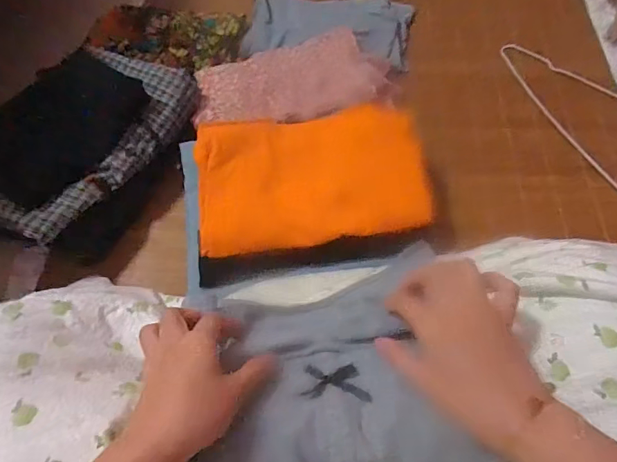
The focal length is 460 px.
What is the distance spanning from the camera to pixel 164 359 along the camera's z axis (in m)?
0.342

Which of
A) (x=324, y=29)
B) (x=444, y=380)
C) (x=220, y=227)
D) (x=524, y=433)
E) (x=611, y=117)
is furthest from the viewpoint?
(x=324, y=29)

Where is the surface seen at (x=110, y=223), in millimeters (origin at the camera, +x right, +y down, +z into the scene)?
(-275, -10, 634)

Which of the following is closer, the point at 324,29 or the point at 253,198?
the point at 253,198

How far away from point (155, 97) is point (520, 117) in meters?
0.564

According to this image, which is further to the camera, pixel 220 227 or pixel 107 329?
pixel 220 227

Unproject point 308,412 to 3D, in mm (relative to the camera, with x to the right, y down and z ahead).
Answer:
(0, 140, 353)

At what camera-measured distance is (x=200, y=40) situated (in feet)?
2.826

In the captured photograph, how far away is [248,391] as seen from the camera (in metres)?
0.350

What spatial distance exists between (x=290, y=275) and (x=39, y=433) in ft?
1.029

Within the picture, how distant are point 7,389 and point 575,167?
73.7 centimetres

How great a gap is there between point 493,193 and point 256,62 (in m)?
0.428

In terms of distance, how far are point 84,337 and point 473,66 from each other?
752 millimetres

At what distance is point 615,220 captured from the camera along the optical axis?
0.630 meters

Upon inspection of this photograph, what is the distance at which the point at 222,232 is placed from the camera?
57.3 cm

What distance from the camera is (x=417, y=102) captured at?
2.521 ft

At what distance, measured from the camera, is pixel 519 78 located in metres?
0.778

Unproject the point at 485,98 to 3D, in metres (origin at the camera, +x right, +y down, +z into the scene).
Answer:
(0.297, -0.222, 0.765)

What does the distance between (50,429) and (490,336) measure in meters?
0.314

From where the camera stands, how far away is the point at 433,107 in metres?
0.761

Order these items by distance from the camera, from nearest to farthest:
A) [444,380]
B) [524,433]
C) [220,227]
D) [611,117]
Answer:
[524,433] → [444,380] → [220,227] → [611,117]

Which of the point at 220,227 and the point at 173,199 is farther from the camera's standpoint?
the point at 173,199

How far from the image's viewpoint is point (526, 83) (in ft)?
2.556
